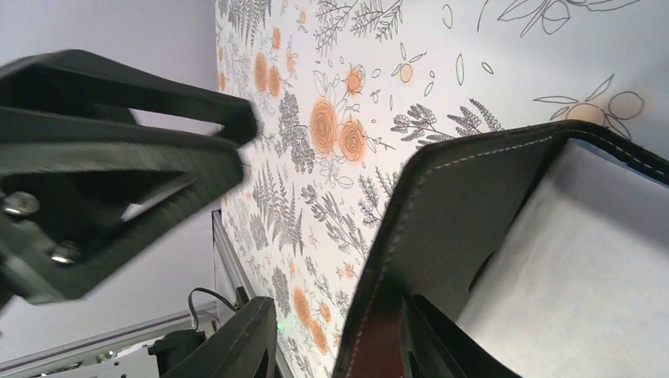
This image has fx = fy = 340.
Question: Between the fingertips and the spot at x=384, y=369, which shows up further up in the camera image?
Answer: the fingertips

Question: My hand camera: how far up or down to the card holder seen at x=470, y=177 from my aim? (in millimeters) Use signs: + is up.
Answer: 40

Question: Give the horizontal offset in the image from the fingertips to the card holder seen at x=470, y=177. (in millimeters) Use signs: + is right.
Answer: 31

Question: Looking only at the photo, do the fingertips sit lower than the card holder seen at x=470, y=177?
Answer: yes

